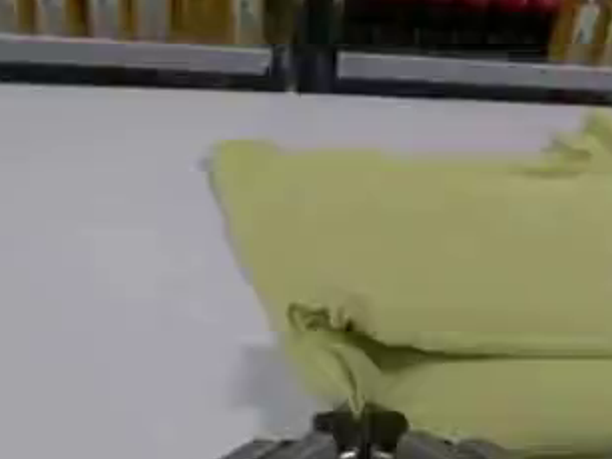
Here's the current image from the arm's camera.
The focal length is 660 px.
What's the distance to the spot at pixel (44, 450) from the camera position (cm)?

Roughly 20.6 cm from the viewpoint.

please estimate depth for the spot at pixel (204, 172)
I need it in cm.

About 42.5 cm from the camera.

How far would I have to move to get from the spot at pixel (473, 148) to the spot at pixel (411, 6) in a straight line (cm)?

My estimate is 67.8 cm.

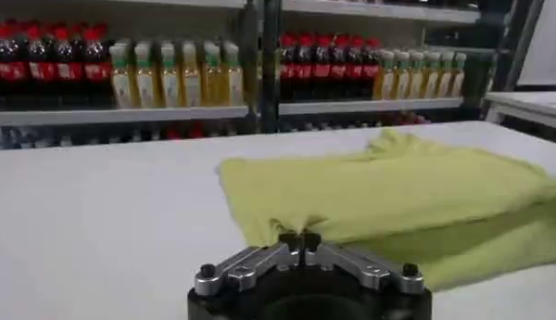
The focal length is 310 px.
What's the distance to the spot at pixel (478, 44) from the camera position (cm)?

Roughly 129.0 cm from the viewpoint.

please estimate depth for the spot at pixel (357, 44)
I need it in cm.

About 117.2 cm from the camera.

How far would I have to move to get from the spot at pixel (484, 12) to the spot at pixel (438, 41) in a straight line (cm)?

My estimate is 29.2 cm.

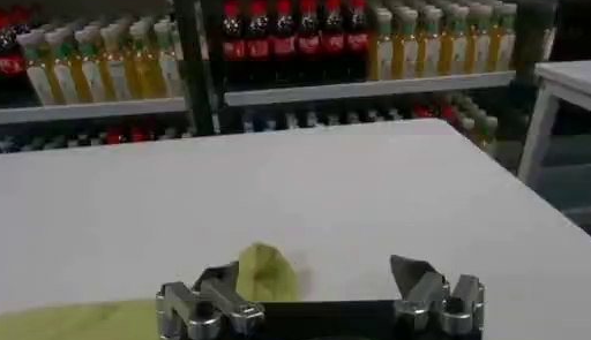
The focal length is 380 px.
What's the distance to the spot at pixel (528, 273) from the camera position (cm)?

Roughly 33.5 cm from the viewpoint.

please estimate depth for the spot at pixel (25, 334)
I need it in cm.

About 30.6 cm from the camera.

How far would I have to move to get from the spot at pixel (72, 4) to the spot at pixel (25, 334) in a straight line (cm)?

My estimate is 129.6 cm.

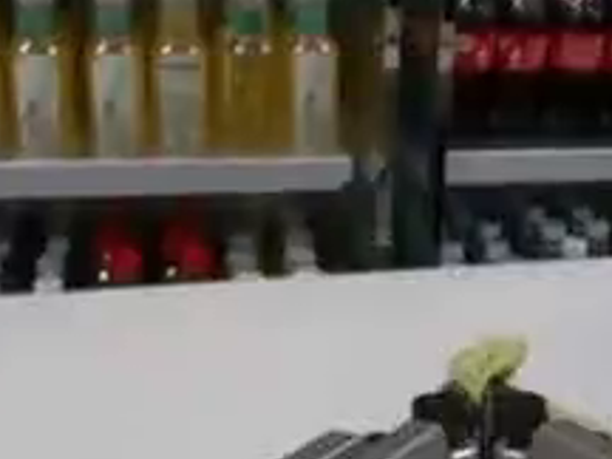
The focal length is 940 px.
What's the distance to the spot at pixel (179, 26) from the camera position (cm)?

Roughly 102.7 cm from the viewpoint.

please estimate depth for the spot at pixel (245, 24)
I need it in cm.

About 103.9 cm from the camera.

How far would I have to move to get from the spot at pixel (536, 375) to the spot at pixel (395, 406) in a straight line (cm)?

My estimate is 7.8 cm.

